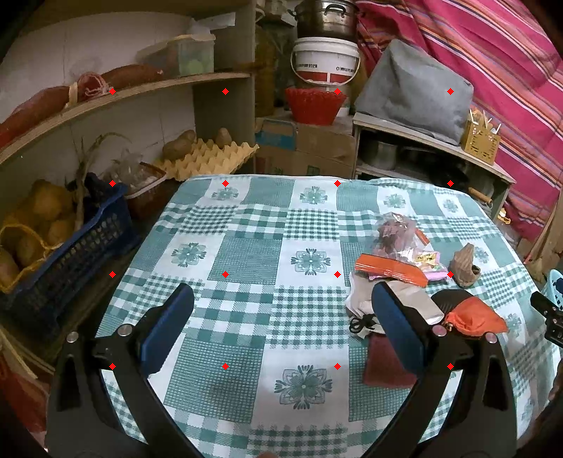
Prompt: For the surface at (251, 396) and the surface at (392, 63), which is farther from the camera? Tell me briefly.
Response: Farther: the surface at (392, 63)

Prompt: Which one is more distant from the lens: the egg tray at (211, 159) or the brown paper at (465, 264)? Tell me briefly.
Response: The egg tray is more distant.

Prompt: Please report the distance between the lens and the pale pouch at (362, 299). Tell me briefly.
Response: Roughly 0.184 m.

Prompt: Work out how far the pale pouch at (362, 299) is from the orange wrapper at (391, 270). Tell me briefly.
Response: Best guess: 0.050 m.

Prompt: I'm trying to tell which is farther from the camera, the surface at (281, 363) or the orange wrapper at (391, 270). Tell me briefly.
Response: the orange wrapper at (391, 270)

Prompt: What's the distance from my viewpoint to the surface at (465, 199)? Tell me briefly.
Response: It's roughly 0.391 m from the lens.

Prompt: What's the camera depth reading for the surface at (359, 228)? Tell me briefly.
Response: About 0.312 m.

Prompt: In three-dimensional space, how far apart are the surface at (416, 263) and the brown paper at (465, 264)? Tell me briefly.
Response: About 0.073 m, straight-line.

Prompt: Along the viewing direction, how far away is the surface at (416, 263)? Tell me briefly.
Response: The surface at (416, 263) sits about 0.248 m away.

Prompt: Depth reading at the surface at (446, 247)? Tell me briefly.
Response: Depth: 0.278 m.

